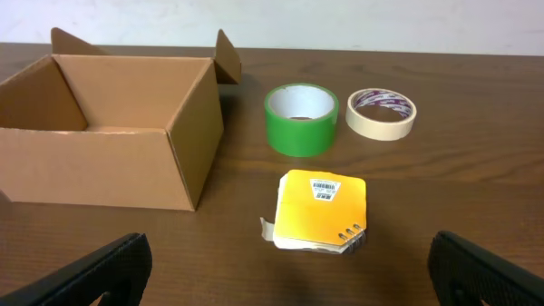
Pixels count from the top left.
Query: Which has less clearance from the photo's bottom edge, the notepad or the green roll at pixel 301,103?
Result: the notepad
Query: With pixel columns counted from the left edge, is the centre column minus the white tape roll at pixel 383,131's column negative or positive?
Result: negative
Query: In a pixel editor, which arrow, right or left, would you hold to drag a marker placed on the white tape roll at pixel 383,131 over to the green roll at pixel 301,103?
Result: left
